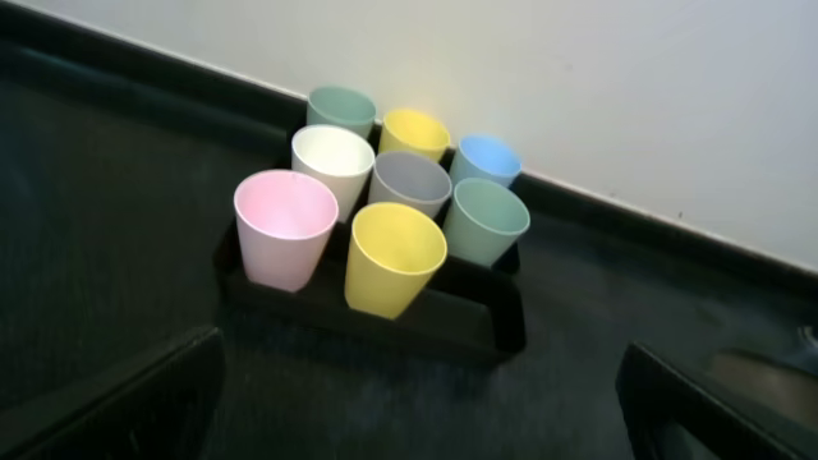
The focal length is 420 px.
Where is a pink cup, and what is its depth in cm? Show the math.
Position in the image: (285, 203)
Endpoints: (236, 210), (323, 246)
Apparent size = sqrt((323 - 236)**2 + (246 - 210)**2) = 94 px
Real size ~ 7.1 cm
Depth = focal length * real size / apparent size = 420 * 7.1 / 94 = 31.7 cm
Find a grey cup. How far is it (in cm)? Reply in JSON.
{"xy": [410, 179], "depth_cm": 41.9}
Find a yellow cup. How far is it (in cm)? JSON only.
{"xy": [399, 240], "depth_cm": 36.1}
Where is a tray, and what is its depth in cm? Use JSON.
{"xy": [462, 325], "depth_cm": 39.3}
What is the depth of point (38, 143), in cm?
39.1
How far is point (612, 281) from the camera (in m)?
0.52
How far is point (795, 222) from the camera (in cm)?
57.6
